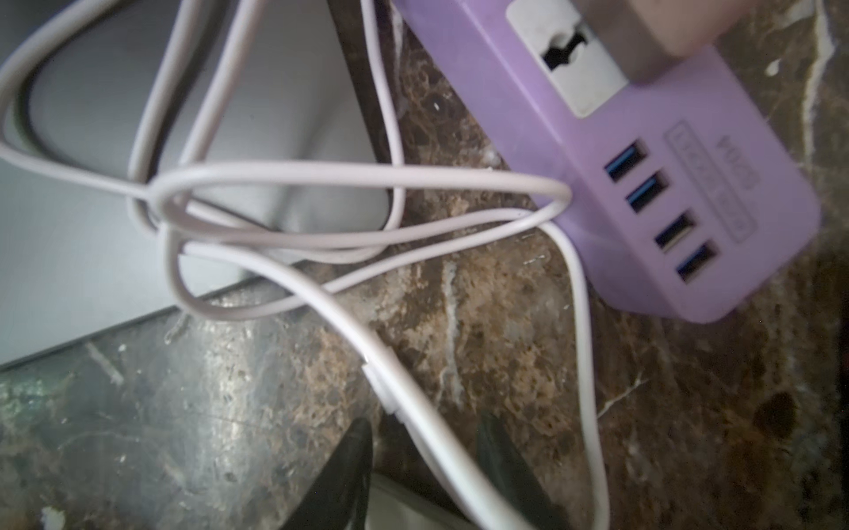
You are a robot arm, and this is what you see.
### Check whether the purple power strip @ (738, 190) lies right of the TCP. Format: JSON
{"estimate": true}

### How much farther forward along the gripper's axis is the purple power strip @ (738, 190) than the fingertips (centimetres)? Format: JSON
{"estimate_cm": 1.7}

